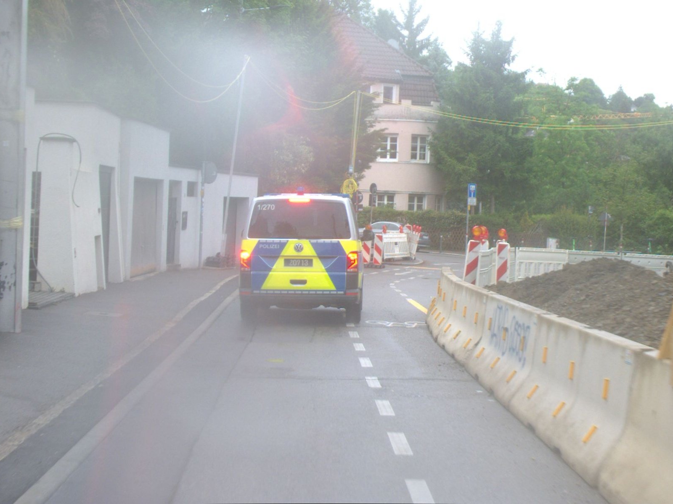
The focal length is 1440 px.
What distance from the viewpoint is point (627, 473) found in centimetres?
801

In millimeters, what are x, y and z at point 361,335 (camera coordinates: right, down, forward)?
(337, 1100, 18990)

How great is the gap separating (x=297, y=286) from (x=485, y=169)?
53734 millimetres

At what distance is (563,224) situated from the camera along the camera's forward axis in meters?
74.4

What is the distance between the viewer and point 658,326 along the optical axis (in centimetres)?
1084

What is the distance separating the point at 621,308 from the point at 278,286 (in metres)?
8.13

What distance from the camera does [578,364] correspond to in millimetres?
10265

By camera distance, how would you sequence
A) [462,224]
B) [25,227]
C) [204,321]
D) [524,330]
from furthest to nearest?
[462,224]
[204,321]
[25,227]
[524,330]

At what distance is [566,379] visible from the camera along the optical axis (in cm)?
1081

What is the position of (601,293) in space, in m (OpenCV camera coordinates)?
(2.61, 0.41, 14.22)

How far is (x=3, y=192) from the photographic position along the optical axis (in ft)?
55.2

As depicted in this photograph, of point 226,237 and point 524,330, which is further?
point 226,237

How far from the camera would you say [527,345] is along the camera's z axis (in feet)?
42.2

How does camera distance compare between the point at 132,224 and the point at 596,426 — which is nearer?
the point at 596,426

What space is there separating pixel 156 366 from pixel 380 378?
227 centimetres

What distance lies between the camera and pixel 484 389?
43.4 ft

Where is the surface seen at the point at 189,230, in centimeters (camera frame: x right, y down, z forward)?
(-385, -56, 3759)

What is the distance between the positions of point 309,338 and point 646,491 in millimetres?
11468

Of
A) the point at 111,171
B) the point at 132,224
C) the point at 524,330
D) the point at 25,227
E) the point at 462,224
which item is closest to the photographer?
the point at 524,330

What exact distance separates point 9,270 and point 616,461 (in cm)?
1023

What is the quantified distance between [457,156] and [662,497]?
6884cm

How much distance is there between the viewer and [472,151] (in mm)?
74658

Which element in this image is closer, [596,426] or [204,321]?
[596,426]
